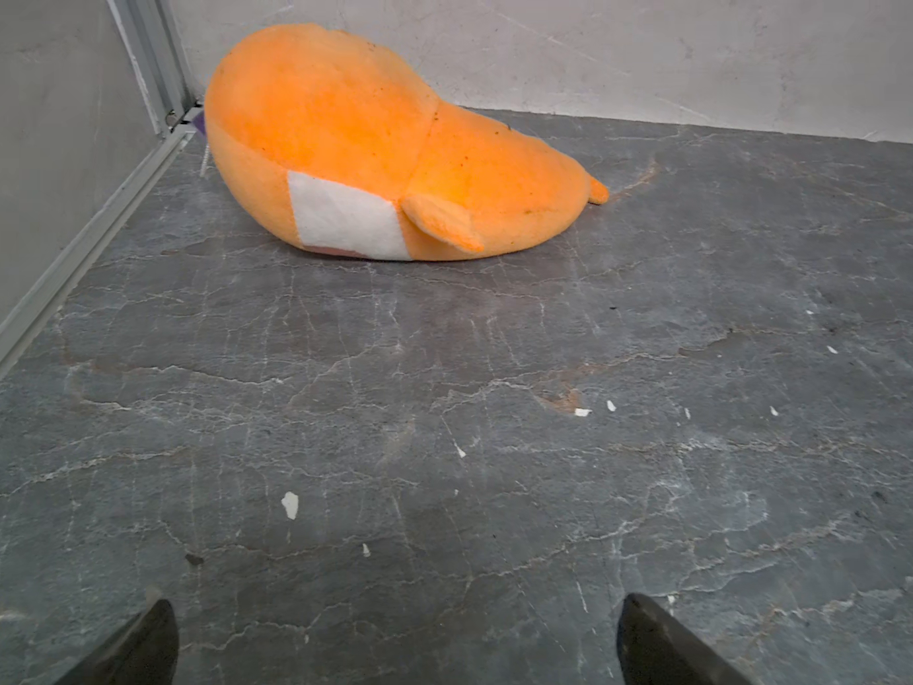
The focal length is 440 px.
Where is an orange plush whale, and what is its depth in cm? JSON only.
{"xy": [384, 137], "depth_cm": 19.6}
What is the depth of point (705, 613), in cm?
15.2
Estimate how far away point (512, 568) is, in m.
0.161
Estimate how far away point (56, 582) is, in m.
0.157
